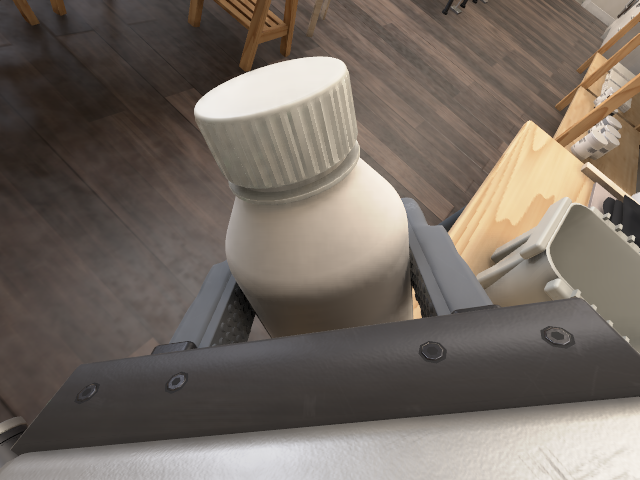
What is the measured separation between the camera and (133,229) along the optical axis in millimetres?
1006

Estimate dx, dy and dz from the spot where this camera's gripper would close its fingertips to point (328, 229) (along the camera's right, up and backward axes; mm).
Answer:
(-2, -2, 69)

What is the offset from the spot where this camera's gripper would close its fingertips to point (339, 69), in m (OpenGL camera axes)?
(0.001, 0.036, 0.079)

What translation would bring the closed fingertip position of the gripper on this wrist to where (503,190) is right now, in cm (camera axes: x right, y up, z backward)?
(25.8, 6.6, -29.7)

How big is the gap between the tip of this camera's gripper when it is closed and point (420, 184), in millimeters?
1569

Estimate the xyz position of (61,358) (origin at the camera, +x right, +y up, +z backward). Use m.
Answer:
(-0.651, -0.298, -0.792)

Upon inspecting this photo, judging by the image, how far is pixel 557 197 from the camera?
49.2 centimetres

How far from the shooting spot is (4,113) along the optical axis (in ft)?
3.426

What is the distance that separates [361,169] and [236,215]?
40mm

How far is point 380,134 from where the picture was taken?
5.568ft

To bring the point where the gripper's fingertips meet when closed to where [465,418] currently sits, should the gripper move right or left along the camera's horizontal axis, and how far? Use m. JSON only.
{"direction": "right", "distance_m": 0.017}

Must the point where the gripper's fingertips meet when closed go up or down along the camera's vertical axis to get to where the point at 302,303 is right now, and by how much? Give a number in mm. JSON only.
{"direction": "down", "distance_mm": 22}

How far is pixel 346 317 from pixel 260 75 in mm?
73

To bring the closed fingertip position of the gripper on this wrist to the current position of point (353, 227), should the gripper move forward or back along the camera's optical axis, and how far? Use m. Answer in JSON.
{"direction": "back", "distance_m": 0.067}

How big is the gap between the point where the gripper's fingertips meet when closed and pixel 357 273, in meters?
0.068

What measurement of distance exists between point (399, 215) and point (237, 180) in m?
0.049

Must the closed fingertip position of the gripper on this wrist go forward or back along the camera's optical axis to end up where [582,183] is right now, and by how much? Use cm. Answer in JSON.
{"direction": "forward", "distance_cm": 39.2}

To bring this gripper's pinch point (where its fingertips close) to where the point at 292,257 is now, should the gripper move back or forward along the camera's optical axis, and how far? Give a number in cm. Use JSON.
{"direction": "back", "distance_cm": 6.8}

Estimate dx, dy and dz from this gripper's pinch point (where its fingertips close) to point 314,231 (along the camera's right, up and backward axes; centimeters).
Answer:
(-0.5, -0.2, 7.0)

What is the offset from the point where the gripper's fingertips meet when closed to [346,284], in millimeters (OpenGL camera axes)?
(3, -17, 66)
